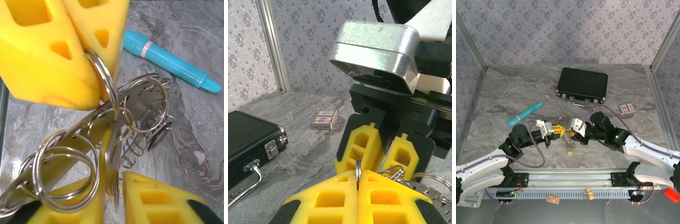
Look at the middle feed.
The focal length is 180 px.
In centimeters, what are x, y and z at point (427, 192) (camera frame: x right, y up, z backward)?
(5.3, -4.9, -10.7)

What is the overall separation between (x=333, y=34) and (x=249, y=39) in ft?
1.093

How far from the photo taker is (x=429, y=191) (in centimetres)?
10.7

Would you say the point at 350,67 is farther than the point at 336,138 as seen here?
No

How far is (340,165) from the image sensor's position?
0.455 ft

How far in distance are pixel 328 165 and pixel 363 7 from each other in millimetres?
544

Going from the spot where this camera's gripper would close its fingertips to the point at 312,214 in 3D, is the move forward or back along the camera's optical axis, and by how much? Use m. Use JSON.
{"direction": "back", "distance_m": 0.033}

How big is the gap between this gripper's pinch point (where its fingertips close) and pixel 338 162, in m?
0.048

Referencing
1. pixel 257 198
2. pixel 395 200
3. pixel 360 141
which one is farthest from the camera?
pixel 257 198

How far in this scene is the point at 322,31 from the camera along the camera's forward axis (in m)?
0.731

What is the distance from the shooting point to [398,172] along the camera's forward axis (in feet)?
0.387

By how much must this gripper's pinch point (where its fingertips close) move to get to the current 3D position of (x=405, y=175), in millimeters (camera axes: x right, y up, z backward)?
(34, -7, -24)

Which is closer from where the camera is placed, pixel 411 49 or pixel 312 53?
pixel 411 49

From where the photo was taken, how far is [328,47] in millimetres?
754

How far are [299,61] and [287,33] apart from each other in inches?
4.82

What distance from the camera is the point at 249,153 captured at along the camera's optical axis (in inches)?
15.07

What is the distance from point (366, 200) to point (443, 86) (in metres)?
0.117

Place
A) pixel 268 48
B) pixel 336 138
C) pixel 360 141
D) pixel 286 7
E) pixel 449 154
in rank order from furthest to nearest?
pixel 268 48 > pixel 286 7 > pixel 336 138 > pixel 449 154 > pixel 360 141

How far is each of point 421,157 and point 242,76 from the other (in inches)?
30.29

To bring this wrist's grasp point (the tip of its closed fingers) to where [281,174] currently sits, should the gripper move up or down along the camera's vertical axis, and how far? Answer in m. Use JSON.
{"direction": "down", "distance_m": 0.097}

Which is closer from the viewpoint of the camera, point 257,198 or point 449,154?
point 257,198

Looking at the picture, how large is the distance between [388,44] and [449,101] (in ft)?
0.235

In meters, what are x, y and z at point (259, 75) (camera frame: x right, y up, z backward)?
(-0.343, 0.158, -0.811)

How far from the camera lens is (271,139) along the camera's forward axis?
0.419 meters

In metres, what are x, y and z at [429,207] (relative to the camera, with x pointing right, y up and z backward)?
(0.029, -0.031, -0.056)

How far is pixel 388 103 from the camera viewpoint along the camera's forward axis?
13.7 centimetres

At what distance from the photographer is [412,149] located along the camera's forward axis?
119 mm
